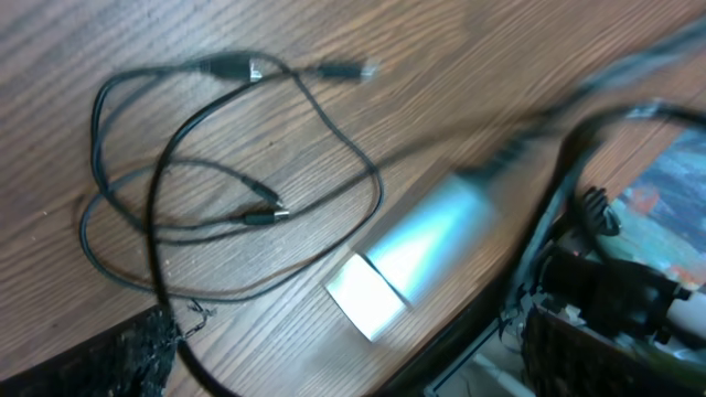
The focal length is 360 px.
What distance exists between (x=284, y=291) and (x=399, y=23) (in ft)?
0.917

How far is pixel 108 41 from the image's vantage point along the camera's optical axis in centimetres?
24.4

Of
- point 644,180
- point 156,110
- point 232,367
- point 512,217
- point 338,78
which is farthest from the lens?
point 644,180

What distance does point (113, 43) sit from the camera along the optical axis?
0.245 meters

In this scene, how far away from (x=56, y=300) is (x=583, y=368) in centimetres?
33.4

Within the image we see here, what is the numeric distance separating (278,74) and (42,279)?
0.235 meters

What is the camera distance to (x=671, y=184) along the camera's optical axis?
2.877 ft

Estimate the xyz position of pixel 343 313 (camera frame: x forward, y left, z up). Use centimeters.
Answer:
(38.8, 1.2, -12.4)

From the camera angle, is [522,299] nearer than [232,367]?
No

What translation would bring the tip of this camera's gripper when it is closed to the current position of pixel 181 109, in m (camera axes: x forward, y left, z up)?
(0.178, 0.131, 0.102)

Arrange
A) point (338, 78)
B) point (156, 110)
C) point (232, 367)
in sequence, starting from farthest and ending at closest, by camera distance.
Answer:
point (232, 367) → point (338, 78) → point (156, 110)

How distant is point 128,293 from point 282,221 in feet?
0.449

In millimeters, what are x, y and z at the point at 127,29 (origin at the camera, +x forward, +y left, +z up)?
(247, 158, 118)

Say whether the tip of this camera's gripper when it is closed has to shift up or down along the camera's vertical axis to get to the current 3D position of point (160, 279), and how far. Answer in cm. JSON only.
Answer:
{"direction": "down", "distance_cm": 3.3}

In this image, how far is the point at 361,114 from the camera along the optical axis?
342 mm

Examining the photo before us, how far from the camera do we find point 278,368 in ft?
1.207

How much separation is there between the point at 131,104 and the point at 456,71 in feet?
0.991

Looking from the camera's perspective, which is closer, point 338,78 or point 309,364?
point 338,78

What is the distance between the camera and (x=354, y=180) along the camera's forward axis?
14.00 inches

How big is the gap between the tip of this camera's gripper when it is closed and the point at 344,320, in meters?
0.312

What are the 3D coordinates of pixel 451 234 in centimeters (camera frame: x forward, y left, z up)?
(43.2, -11.7, -4.2)

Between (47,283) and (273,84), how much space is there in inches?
8.92

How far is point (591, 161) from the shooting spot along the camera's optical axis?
522 mm

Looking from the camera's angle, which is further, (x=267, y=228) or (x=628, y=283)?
(x=628, y=283)

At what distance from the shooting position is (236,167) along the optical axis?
302 millimetres

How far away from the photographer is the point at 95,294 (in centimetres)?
27.6

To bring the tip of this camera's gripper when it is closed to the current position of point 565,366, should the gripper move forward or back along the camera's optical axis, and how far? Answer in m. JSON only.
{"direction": "back", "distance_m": 0.018}
